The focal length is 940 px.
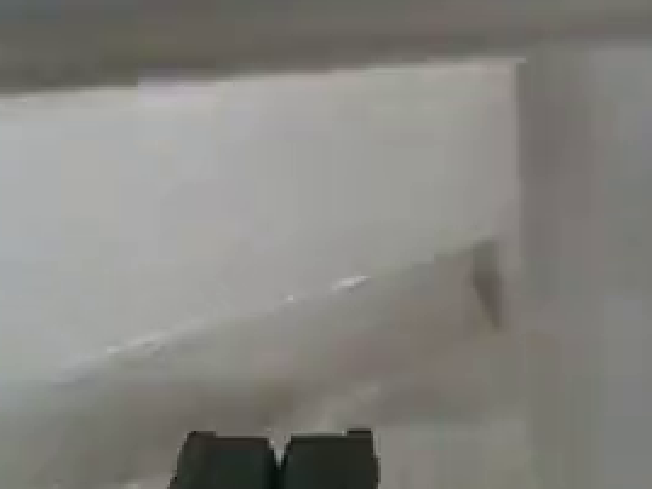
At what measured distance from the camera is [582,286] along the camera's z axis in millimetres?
266

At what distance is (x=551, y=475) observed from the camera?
293mm

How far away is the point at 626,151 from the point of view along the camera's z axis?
0.812 ft

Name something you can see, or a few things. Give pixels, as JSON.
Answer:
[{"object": "white inner panel", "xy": [44, 274]}]

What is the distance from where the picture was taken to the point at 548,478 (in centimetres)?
29.3

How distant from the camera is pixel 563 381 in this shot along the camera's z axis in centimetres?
27.9

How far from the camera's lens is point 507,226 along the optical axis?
0.861 feet
